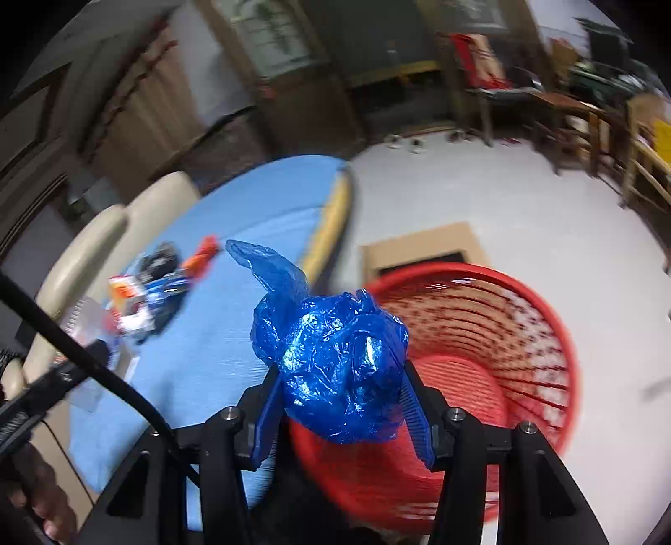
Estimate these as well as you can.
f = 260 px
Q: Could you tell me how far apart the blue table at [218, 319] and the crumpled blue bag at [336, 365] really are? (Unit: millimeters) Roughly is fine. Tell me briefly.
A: Close to 199 mm.
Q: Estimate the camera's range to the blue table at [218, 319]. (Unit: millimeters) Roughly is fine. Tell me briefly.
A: Depth: 250 mm.
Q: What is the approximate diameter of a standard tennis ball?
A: A standard tennis ball is approximately 6.7 centimetres in diameter.
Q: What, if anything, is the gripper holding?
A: A crumpled, shiny blue plastic bag
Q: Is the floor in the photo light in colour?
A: Yes, it is.
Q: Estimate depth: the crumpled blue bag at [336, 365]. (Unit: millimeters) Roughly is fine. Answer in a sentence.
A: I'd say 96 mm.
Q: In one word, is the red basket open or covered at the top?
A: Open
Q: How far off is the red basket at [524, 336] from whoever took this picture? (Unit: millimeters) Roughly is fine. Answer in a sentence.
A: The camera is 199 mm from the red basket at [524, 336].
